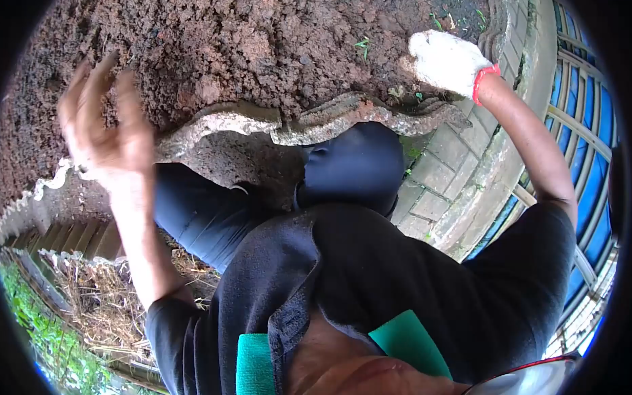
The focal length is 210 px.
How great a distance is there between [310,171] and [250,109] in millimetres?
120

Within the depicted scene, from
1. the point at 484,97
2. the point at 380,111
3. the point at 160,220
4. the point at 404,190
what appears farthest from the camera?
the point at 404,190

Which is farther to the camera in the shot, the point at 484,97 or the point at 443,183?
the point at 443,183

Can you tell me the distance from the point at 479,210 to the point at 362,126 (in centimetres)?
101.5

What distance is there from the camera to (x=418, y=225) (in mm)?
757

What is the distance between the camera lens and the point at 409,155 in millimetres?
592

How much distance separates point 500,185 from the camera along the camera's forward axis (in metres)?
0.79

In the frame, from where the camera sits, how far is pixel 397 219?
0.71 metres

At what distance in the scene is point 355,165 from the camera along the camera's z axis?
0.746 feet

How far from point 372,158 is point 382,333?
0.573 ft

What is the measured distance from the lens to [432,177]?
2.058 feet

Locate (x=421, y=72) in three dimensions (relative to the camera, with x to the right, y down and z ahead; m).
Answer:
(0.132, -0.152, 0.197)

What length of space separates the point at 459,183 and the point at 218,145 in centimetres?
86.4

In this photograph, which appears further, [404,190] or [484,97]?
[404,190]

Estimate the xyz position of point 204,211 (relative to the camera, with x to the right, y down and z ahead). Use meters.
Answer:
(-0.206, 0.027, 0.345)

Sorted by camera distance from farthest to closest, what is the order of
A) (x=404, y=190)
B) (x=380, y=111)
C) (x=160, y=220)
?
(x=404, y=190) → (x=160, y=220) → (x=380, y=111)

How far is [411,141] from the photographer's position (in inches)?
22.79

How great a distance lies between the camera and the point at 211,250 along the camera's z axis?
0.37 meters

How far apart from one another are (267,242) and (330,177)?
108 millimetres

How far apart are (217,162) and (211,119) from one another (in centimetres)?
40.0

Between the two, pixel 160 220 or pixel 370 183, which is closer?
pixel 370 183

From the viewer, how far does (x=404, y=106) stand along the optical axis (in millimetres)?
276

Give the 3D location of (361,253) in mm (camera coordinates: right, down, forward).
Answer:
(43, 53, 188)
